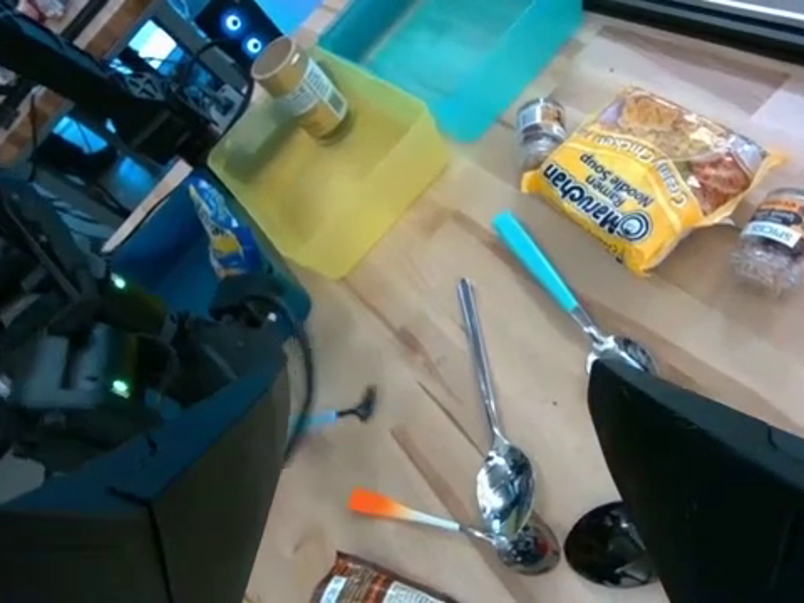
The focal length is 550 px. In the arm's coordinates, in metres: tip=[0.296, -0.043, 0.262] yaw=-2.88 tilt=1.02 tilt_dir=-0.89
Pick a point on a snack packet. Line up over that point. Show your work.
Snack packet: at (649, 176)
Going straight down, the gripper lands at: (685, 536)
Gap right in the picture ≈ 0.037 m (measured parallel to the ground, though from here the point appears left of the landing spot)
Gap up in the picture ≈ 0.217 m
Picture right, in the arm's axes = (cos(yaw), sin(yaw)) = (cos(-2.88), sin(-2.88)) = (-0.966, -0.259)
Picture up, in the arm's axes = (-sin(yaw), cos(yaw)) = (0.259, -0.966)
Move = gap right × picture right + gap up × picture up = 0.037 × (-0.966, -0.259) + 0.217 × (0.259, -0.966) = (0.020, -0.219) m
New position = tip + move = (0.296, -0.043) + (0.020, -0.219) = (0.316, -0.262) m
Distance to move = √(0.020² + (-0.219)²) = 0.220 m
Lined up to begin with (within 0.02 m)? 0.220 ≥ 0.02, so no
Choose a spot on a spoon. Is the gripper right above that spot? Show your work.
Spoon: at (612, 345)
Going straight down, the gripper lands at: (685, 536)
Gap right in the picture ≈ -0.016 m
Gap up in the picture ≈ 0.116 m
Picture right, in the arm's axes = (cos(yaw), sin(yaw)) = (cos(-2.88), sin(-2.88)) = (-0.966, -0.259)
Picture up, in the arm's axes = (-sin(yaw), cos(yaw)) = (0.259, -0.966)
Move = gap right × picture right + gap up × picture up = -0.016 × (-0.966, -0.259) + 0.116 × (0.259, -0.966) = (0.045, -0.108) m
New position = tip + move = (0.296, -0.043) + (0.045, -0.108) = (0.341, -0.151) m
Distance to move = √(0.045² + (-0.108)²) = 0.117 m
Lined up (within 0.02 m)? 0.117 ≥ 0.02, so no
